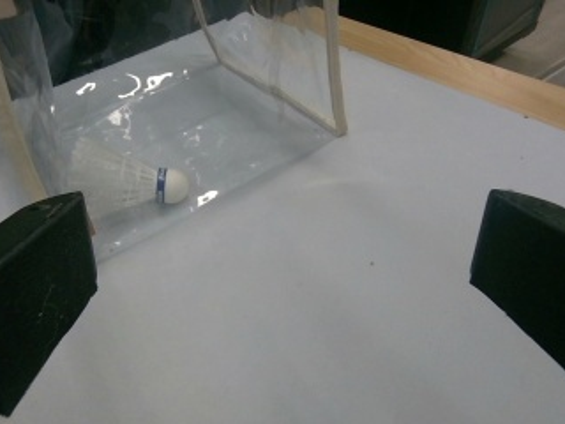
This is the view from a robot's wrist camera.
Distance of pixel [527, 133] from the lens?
About 31.8 cm.

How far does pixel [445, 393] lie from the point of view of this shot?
About 19.2 cm.

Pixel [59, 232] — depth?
About 7.2 cm.

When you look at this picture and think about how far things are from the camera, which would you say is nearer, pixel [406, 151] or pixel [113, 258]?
Pixel [113, 258].

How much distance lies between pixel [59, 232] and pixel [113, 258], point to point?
About 20.7 cm.

